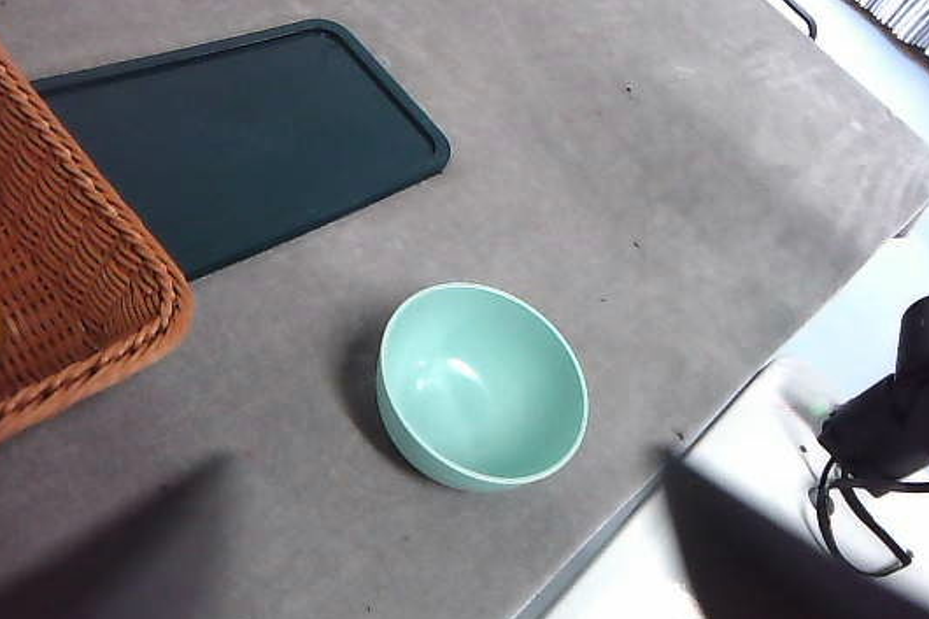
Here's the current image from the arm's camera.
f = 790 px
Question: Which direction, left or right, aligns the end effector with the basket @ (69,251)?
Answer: left

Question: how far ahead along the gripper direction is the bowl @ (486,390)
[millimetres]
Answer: 317 millimetres

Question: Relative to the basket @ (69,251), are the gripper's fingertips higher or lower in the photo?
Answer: lower

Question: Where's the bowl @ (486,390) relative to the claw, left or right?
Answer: right

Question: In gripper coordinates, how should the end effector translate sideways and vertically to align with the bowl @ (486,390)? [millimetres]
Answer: 23 millimetres right and 158 millimetres down

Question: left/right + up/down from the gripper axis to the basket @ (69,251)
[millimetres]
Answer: 190 millimetres left and 57 millimetres down

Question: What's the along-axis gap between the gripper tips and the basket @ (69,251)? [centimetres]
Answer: 27.6 centimetres

